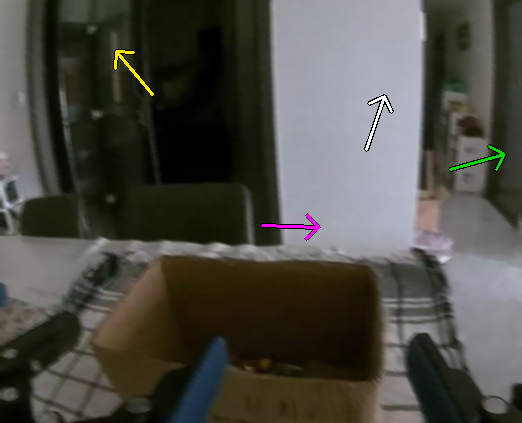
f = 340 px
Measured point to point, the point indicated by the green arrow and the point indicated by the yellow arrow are 10.5 feet apart.
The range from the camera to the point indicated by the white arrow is 4.0 feet.
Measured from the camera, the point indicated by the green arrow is 8.3 feet away.
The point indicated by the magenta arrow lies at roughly 4.9 feet from the camera.
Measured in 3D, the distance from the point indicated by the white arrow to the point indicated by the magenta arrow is 2.1 feet.
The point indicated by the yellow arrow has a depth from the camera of 5.1 feet.
